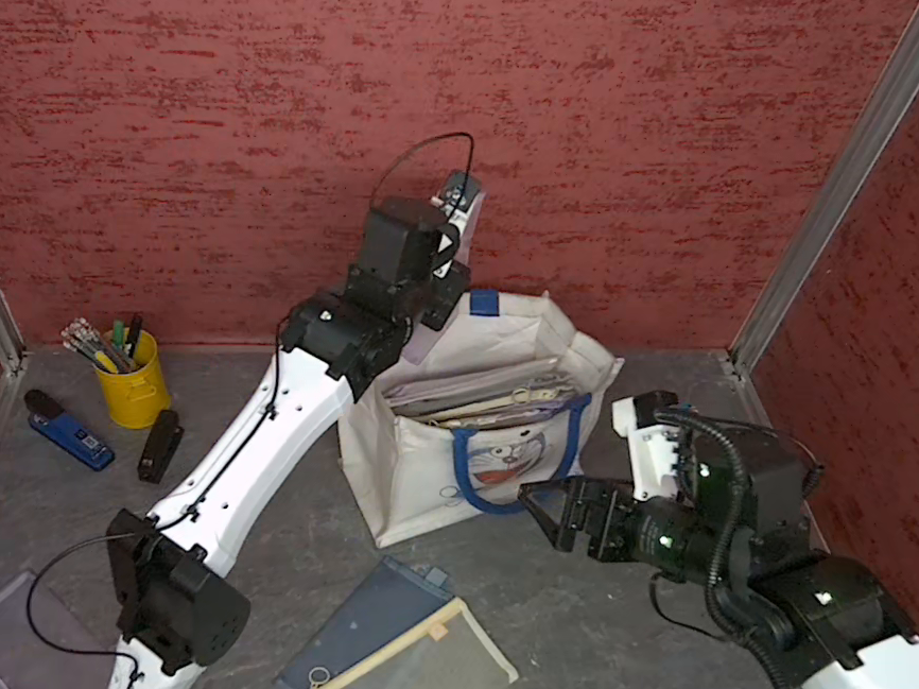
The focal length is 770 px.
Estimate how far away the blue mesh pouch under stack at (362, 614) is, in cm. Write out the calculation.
Edges: (284, 661), (440, 567)
Actual span ≈ 22.7 cm
Apparent span = √((440 - 284)² + (661 - 567)²) = 182 px
Distance = focal length · actual span / apparent span = 770 · 22.7 / 182 = 96.0 cm
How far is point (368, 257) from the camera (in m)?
0.630
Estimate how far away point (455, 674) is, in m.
0.904
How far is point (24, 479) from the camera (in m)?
1.077
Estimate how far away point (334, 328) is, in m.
0.613
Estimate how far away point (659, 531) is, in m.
0.612
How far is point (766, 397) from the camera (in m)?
1.230
